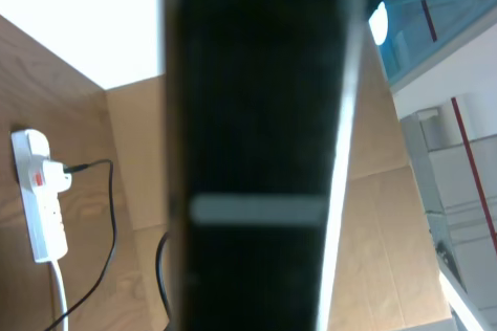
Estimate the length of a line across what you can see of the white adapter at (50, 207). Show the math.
Actual size ~ 20.8 cm
Edges: (35, 129), (60, 257)
Size in pixels = sqrt((60 - 35)**2 + (257 - 129)**2) = 130 px
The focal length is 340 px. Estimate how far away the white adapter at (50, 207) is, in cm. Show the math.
Distance = focal length * actual size / size in pixels = 340 * 20.8 / 130 = 54.4 cm
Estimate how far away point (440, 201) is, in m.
3.27
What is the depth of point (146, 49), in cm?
83.3
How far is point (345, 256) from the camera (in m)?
0.91
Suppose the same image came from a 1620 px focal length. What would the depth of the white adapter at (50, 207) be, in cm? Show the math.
Distance = focal length * actual size / size in pixels = 1620 * 20.8 / 130 = 259.2 cm
